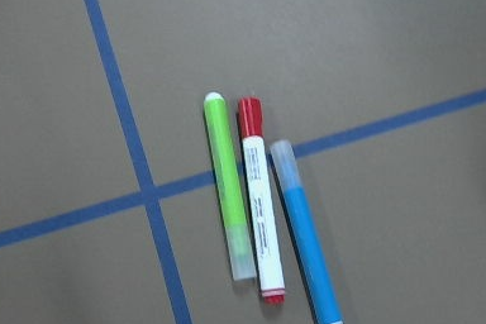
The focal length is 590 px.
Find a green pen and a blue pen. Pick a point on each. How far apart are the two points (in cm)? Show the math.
Green pen: at (241, 252), depth ≈ 39.0 cm
Blue pen: at (310, 256), depth ≈ 39.2 cm
Offset in the image plane ≈ 4.6 cm
Depth offset = 39.2 - 39.0 = 0.2 cm
Distance = √(offset in the image plane² + depth offset²) = √(4.6² + 0.2²) = 4.6 cm
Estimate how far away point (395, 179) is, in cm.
42.8
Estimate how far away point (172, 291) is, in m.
0.389
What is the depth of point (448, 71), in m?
0.461
